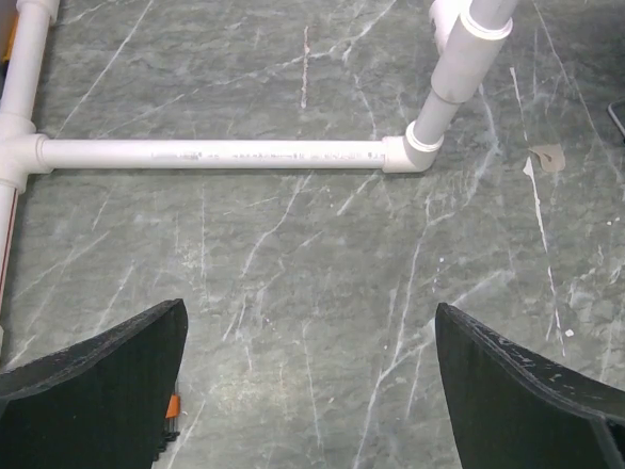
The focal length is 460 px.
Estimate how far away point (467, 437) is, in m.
0.114
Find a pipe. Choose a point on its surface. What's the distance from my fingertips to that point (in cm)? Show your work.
Where the fingertips would meet: pixel (309, 312), depth ≈ 14.9 cm
Pipe: pixel (64, 154), depth ≈ 39.8 cm
Ahead = object depth - fingertip depth = 39.8 - 14.9 = 24.9 cm
Right of the fingertips ≈ -22.4 cm
Down from the fingertips ≈ -10.9 cm
Distance = √(ahead² + right² + down²) = √(24.9² + (-22.4)² + (-10.9)²) = 35.2 cm
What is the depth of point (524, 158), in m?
0.457
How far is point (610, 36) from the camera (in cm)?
51.8
